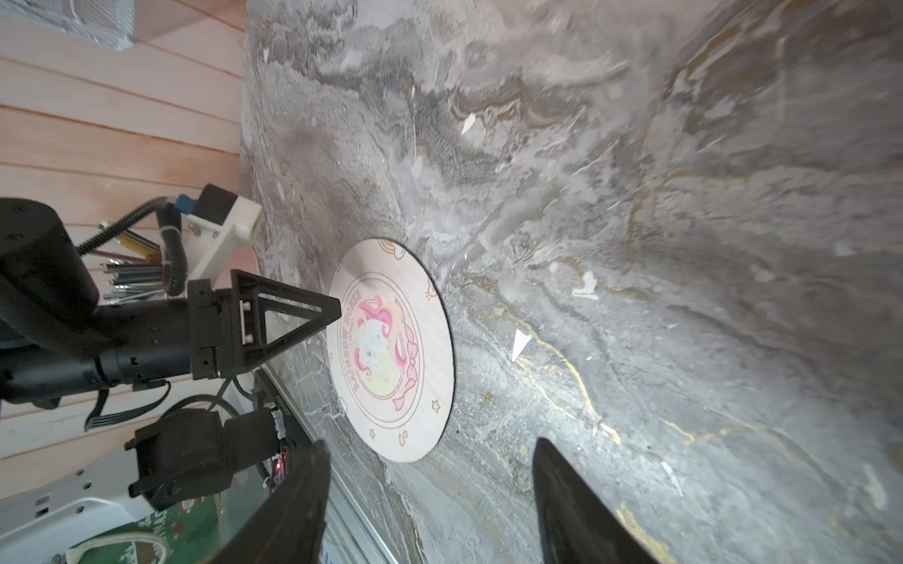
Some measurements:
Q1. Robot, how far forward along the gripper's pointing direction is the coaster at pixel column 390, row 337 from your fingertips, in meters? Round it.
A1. About 0.16m

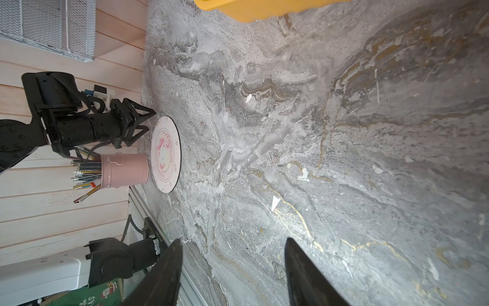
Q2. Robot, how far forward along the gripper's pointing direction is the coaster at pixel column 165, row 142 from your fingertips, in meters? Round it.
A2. About 0.33m

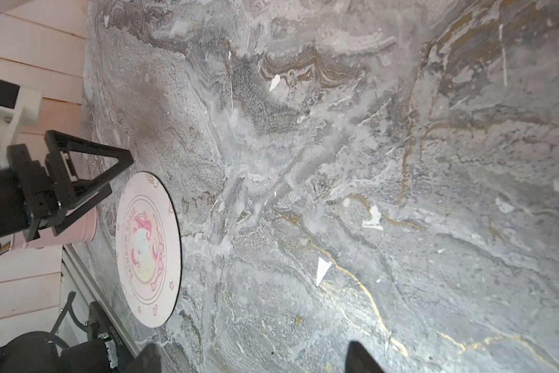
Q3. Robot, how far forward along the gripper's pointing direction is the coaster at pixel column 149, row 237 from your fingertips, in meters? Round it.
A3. About 0.26m

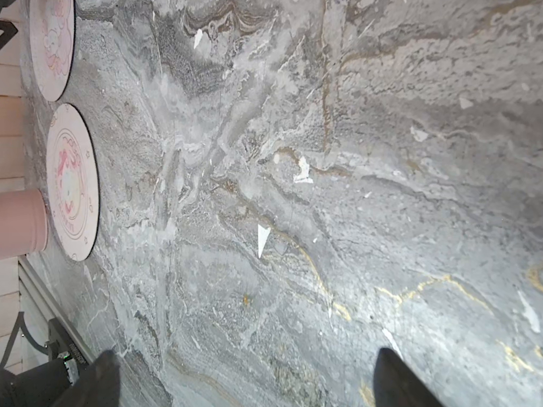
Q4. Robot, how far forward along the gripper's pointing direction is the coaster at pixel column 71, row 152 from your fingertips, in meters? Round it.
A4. About 0.34m

